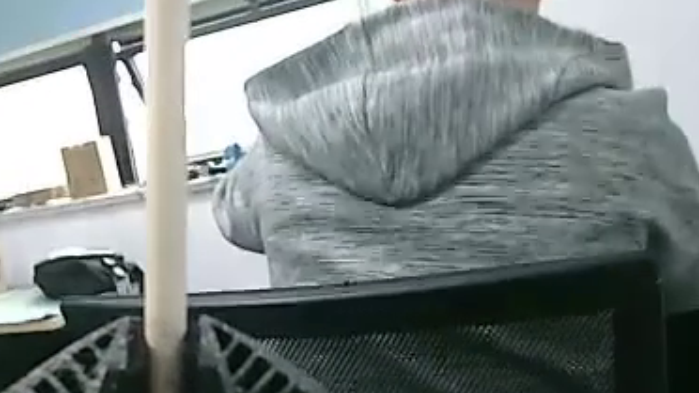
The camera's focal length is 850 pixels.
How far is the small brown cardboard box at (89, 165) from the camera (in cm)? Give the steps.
Actual size ≈ 16.5 cm
Opposite edges: (84, 143), (96, 194)
Size in pixels = sqrt((96 - 84)^2 + (194 - 143)^2) = 52 px
Distance = focal length * actual size / size in pixels = 850 * 16.5 / 52 = 269.7 cm
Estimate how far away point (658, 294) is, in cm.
59.9
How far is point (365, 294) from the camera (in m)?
0.643
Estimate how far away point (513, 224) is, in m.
0.734
